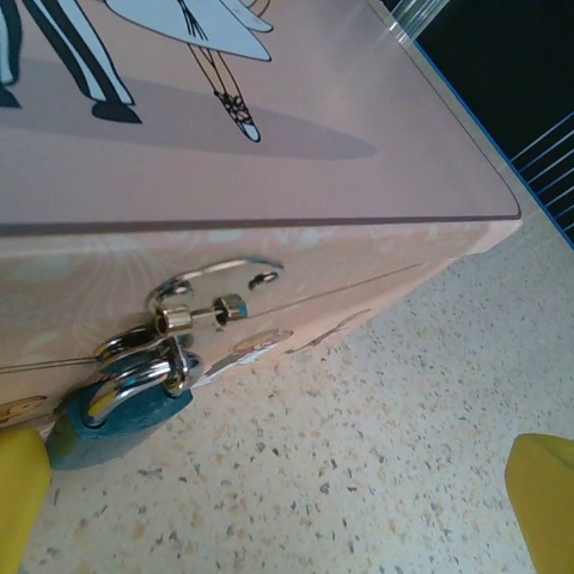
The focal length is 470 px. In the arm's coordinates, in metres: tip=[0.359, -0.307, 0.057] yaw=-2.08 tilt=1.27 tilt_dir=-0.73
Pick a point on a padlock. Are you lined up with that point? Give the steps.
Padlock: pixel (120, 421)
Spot straight below the gripper: (177, 511)
Error right in the image ≈ -0.029 m
Error up in the image ≈ 0.005 m
Image right, in the arm's axes = (cos(yaw), sin(yaw)) = (cos(-2.08), sin(-2.08)) = (-0.487, -0.873)
Image up, in the arm's axes = (-sin(yaw), cos(yaw)) = (0.873, -0.487)
Move = error right * image right + error up * image up = -0.029 * (-0.487, -0.873) + 0.005 * (0.873, -0.487) = (0.018, 0.023) m
Goal = tip + move = (0.359, -0.307) + (0.018, 0.023) = (0.377, -0.284) m
Length of the move = sqrt(0.018^2 + 0.023^2) = 0.029 m
Lined up (within 0.02 m)? 0.029 >= 0.02, so no
